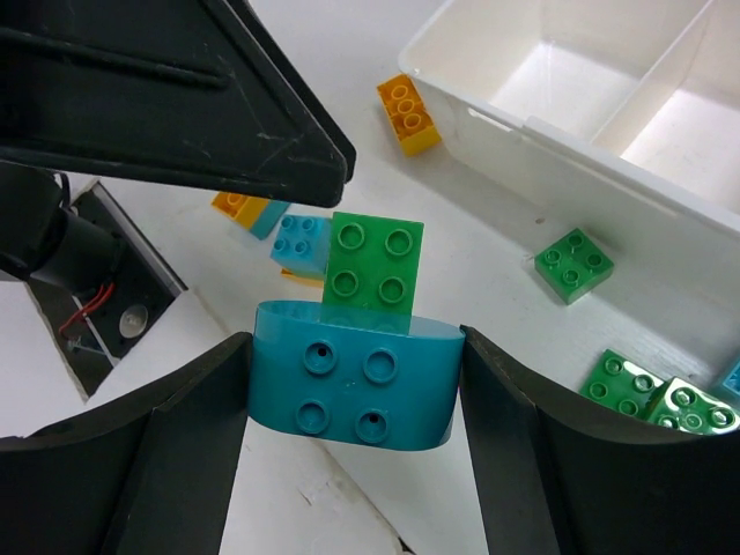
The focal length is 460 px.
Estimate the true distance between pixel (348, 472) and pixel (637, 219). [centimeters]

22.0

how far between pixel (170, 394) and pixel (449, 27)
[centimeters]

27.3

How far is pixel (476, 183) to pixel (97, 449)? [centimeters]

30.2

Let me know whether pixel (348, 472) is farther from the camera than 20 cm.

Yes

Pick the farther one: pixel (170, 394) or pixel (343, 430).

pixel (343, 430)

Pixel (476, 183) farther than pixel (97, 449) by? [centimeters]

26.3

